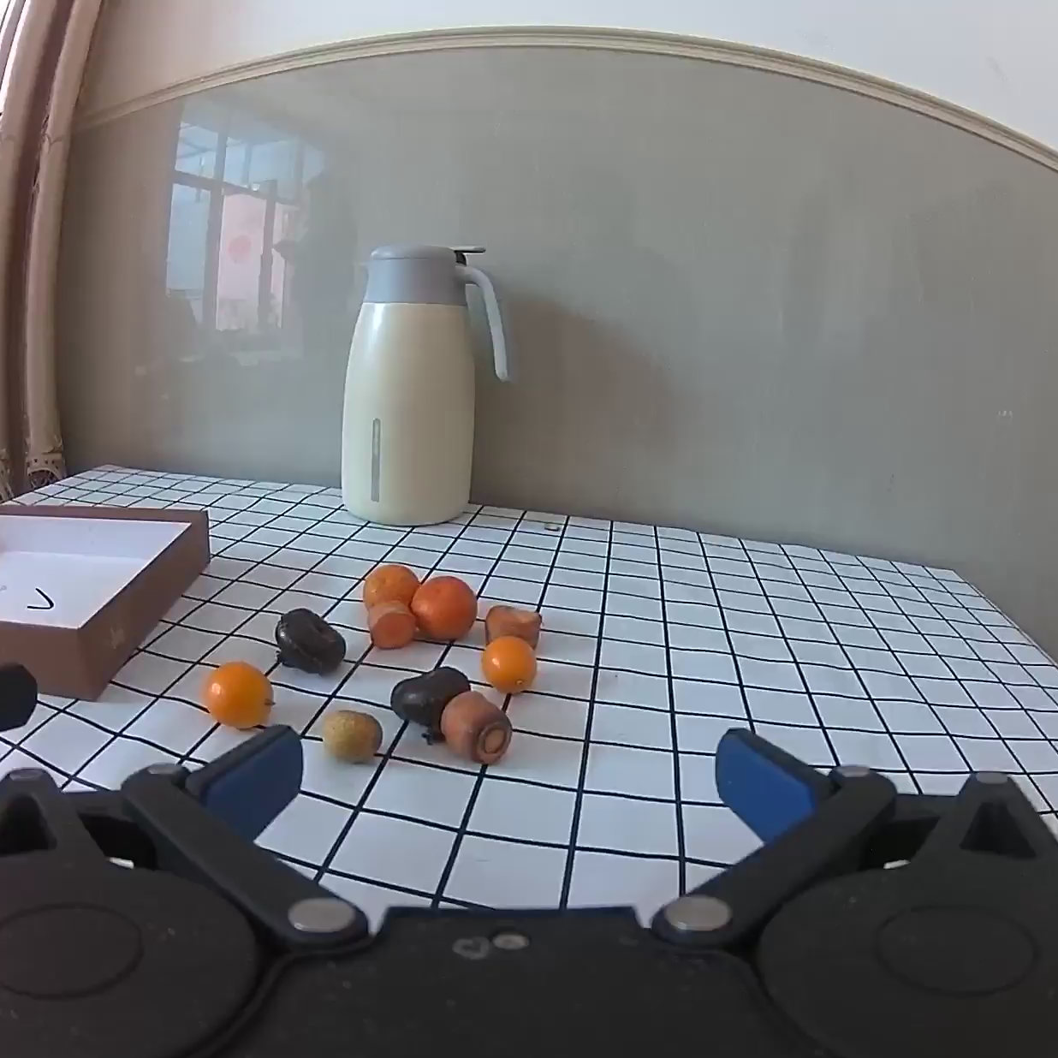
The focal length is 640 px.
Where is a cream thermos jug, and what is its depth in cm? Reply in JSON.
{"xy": [410, 369], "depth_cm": 56.6}
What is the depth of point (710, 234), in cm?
58.6
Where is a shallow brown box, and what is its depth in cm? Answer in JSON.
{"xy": [49, 589], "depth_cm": 41.4}
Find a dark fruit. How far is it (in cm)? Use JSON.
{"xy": [306, 643], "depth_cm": 35.2}
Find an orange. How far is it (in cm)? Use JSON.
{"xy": [506, 662], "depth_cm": 35.6}
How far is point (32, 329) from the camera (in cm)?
66.3
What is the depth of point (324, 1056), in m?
0.038
